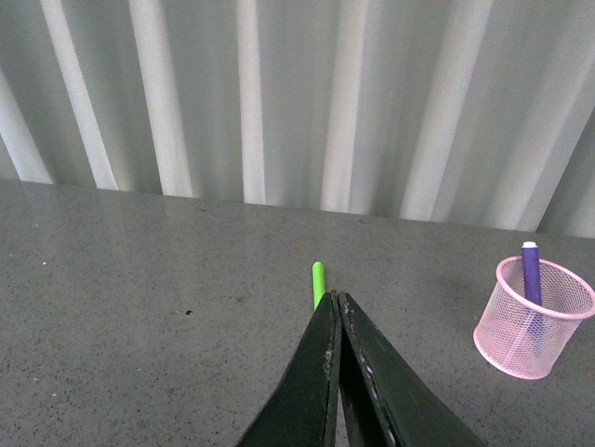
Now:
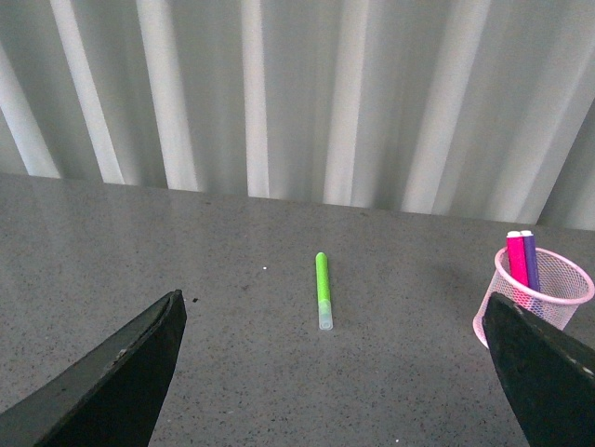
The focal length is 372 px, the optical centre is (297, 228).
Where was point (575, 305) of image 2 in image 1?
[579, 320]
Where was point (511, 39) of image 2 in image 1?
[512, 45]
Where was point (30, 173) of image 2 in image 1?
[21, 179]
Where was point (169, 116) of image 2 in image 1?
[163, 121]
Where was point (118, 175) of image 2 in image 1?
[111, 181]
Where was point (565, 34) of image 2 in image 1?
[567, 40]
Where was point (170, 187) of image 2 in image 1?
[164, 193]
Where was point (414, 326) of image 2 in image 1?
[413, 339]
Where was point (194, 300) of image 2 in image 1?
[187, 312]
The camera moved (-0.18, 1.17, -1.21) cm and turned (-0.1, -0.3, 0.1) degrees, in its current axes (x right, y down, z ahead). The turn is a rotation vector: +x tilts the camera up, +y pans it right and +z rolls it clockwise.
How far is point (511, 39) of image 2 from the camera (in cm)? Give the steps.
In image 1: (512, 45)
Lens distortion: small
Corrected for the turn = (512, 45) rotated by (0.1, 0.3, -0.1) degrees = (514, 43)
Disparity in y = 43 - 39 = 4 px, too small to triangulate
Depth by eye ≈ 54.1 cm
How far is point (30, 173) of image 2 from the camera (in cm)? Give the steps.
In image 1: (21, 179)
Lens distortion: small
Corrected for the turn = (21, 179) rotated by (0.1, 0.3, -0.1) degrees = (24, 179)
Disparity in x = 24 - 30 = -6 px, too small to triangulate
Depth by eye ≈ 74.2 cm
